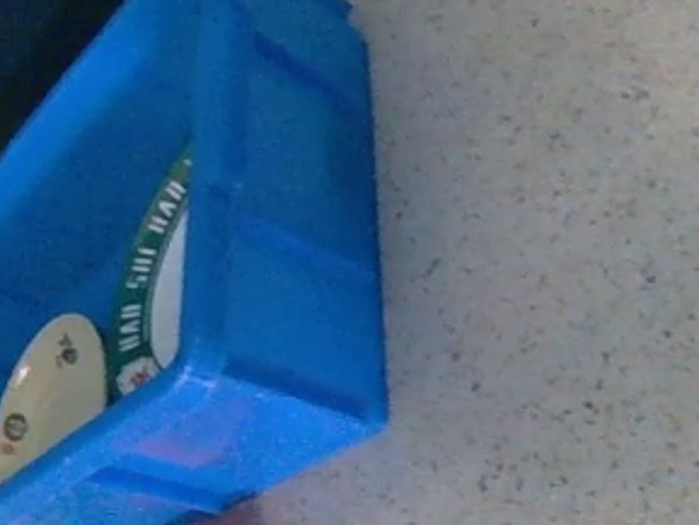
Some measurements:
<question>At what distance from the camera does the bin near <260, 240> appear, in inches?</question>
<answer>around 13.4 inches</answer>
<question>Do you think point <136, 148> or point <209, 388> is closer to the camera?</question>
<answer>point <209, 388></answer>
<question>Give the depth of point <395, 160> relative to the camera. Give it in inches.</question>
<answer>around 16.7 inches</answer>
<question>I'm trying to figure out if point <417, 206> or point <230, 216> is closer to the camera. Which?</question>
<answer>point <230, 216></answer>
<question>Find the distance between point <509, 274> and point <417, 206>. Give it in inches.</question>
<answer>around 2.7 inches</answer>
